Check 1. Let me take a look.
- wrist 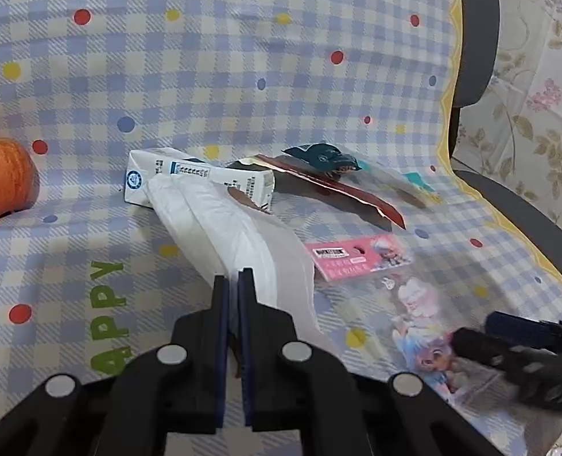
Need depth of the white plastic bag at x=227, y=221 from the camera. Looks like 15.5 centimetres.
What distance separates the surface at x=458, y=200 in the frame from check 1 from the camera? Depth: 39.7 centimetres.
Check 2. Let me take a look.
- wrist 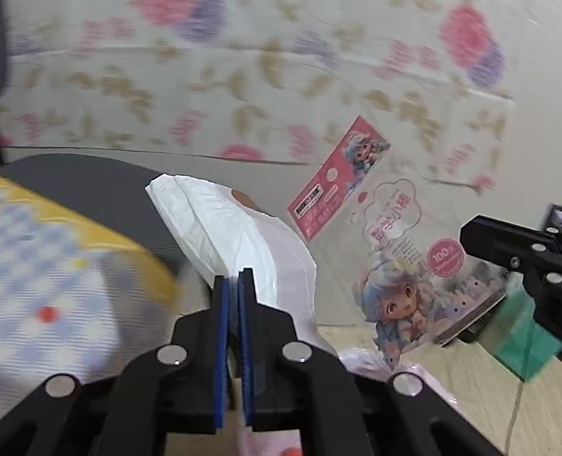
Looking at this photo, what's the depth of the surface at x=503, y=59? It's roughly 50.0 centimetres from the lens.
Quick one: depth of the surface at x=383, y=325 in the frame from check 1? Roughly 20.7 centimetres.
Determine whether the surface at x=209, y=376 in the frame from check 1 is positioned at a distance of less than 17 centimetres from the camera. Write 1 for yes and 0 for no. 1
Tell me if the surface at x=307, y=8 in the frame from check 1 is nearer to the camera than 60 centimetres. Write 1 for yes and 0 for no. 1
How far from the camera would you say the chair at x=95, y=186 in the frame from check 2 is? Approximately 34.1 centimetres.
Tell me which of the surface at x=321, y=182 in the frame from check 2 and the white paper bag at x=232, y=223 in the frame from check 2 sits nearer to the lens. The white paper bag at x=232, y=223 in the frame from check 2, I think.
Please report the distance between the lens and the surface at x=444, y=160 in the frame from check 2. I'd estimate 61.0 centimetres.
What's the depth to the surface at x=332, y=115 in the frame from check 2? It's roughly 55.7 centimetres from the lens.
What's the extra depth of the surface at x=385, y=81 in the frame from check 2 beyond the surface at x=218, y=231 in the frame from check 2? Around 37.9 centimetres, I think.
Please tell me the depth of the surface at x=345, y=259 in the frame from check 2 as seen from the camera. 22.2 centimetres or so.
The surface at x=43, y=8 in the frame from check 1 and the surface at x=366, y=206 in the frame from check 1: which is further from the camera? The surface at x=366, y=206 in the frame from check 1 is farther.
